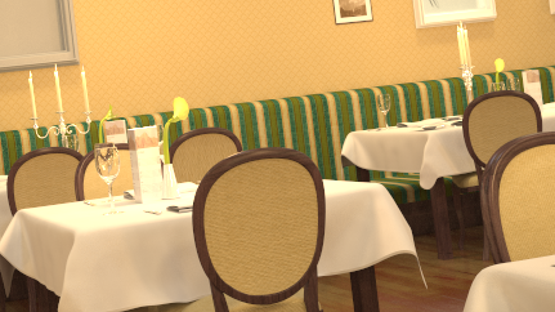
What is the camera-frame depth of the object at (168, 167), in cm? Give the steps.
Opposite edges: (179, 97), (166, 199)
Real span parallel to the image plane ≈ 38.2 cm
Apparent span = √((179 − 166)² + (199 − 97)²) = 103 px
Focal length ≈ 1140 px
Distance from the camera = focal length × real span / apparent span = 1140 × 38.2 / 103 = 422.8 cm
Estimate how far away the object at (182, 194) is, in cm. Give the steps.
Opposite edges: (124, 193), (194, 192)
Real span parallel to the image plane ≈ 27.6 cm
Apparent span = √((194 − 124)² + (193 − 192)²) = 70 px
Distance from the camera = focal length × real span / apparent span = 1140 × 27.6 / 70 = 449.5 cm
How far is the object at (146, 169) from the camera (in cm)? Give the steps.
Opposite edges: (141, 127), (148, 203)
Real span parallel to the image plane ≈ 28.7 cm
Apparent span = √((148 − 141)² + (203 − 127)²) = 76 px
Distance from the camera = focal length × real span / apparent span = 1140 × 28.7 / 76 = 430.5 cm
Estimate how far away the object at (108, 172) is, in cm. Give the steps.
Opposite edges: (104, 143), (112, 209)
Real span parallel to the image plane ≈ 26.2 cm
Apparent span = √((112 − 104)² + (209 − 143)²) = 66 px
Distance from the camera = focal length × real span / apparent span = 1140 × 26.2 / 66 = 452.5 cm
